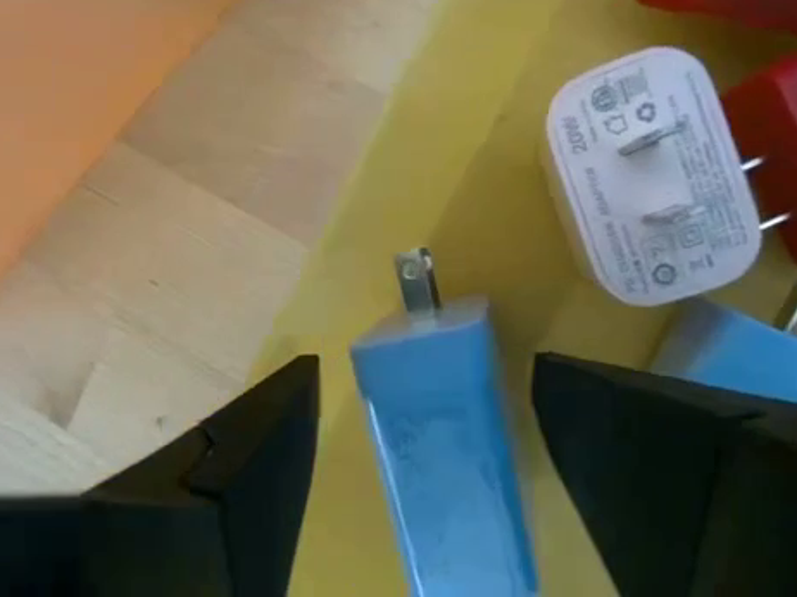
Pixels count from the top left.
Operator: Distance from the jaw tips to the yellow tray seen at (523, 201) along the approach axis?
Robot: ~4.6cm
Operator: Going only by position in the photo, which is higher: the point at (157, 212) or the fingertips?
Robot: the point at (157, 212)
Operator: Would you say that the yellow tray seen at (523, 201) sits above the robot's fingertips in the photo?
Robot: yes
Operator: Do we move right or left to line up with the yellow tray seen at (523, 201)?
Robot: right
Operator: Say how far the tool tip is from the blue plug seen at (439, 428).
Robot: ~1.0cm
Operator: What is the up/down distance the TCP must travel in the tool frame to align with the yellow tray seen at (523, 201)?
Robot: up 2.5cm
